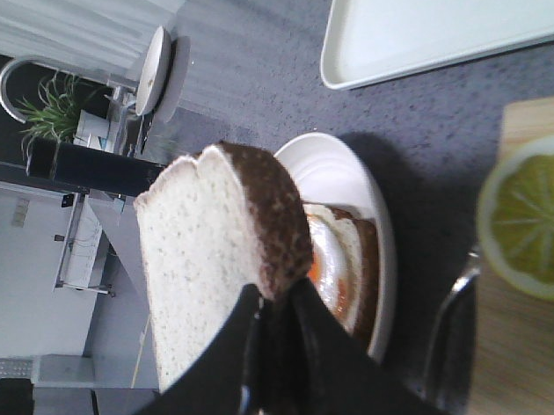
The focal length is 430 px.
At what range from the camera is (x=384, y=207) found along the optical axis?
0.240 metres

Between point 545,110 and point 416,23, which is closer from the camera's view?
point 545,110

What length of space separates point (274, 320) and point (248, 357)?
16mm

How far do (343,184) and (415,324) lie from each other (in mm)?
107

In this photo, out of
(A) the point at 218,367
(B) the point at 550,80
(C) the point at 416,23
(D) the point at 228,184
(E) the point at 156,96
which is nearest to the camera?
(A) the point at 218,367

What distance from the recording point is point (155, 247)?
0.622 feet

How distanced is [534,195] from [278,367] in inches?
4.99

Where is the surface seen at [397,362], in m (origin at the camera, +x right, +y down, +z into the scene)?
(0.064, 0.083, 0.235)

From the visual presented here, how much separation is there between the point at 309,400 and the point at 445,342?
157mm

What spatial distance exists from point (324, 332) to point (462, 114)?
0.603 ft

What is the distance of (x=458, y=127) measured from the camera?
0.753 ft

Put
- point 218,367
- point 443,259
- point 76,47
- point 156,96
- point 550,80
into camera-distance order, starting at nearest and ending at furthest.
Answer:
1. point 218,367
2. point 550,80
3. point 443,259
4. point 156,96
5. point 76,47

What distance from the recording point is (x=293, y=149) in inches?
13.26

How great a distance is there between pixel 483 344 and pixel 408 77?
0.545ft

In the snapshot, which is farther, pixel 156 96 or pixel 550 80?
pixel 156 96

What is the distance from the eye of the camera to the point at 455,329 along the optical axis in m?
0.199

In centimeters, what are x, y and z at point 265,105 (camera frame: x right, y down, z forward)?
(-1.3, -11.1, 46.8)

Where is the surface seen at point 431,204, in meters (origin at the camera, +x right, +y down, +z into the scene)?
(0.083, -0.002, 0.235)

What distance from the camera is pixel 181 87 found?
86.7 centimetres

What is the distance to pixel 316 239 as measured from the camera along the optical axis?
0.280 m

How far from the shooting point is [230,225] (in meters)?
0.122

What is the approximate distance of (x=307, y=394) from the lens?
0.217 feet

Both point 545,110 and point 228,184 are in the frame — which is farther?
point 545,110
